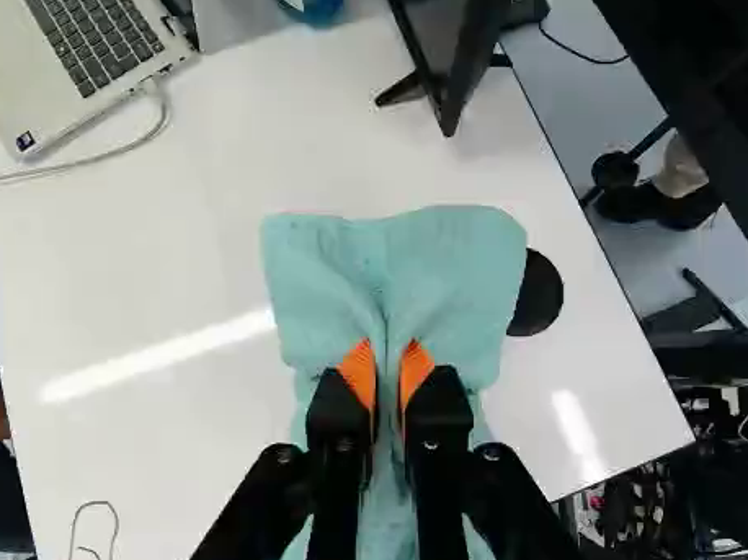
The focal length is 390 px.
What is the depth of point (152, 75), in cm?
41.7
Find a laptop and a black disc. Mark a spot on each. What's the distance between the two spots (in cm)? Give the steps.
Laptop: at (67, 18), depth: about 42.9 cm
Black disc: at (539, 294), depth: about 37.0 cm
Offset in the image plane: about 59.1 cm
Depth offset = 42.9 - 37.0 = 5.9 cm
Total distance = sqrt(offset in the image plane^2 + depth offset^2) = sqrt(59.1^2 + 5.9^2) = 59.4 cm
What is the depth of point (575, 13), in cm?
133.2
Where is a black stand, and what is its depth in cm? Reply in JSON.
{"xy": [407, 88], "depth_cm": 40.4}
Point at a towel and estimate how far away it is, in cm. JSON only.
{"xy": [461, 263], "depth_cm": 22.2}
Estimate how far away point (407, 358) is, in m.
0.17
